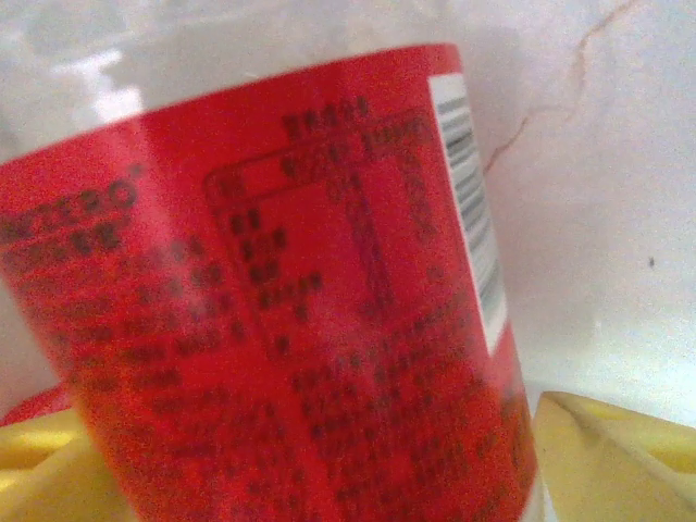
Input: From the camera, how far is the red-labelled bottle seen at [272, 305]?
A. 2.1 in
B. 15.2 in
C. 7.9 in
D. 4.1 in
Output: A
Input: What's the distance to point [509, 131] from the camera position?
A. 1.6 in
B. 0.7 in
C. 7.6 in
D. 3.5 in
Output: D
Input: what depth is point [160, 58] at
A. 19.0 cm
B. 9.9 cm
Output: B
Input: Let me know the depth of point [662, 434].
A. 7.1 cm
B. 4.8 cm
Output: A
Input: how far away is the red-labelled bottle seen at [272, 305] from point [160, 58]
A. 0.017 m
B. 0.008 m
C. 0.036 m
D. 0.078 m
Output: D
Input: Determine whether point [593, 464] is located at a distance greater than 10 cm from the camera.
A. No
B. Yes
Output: A
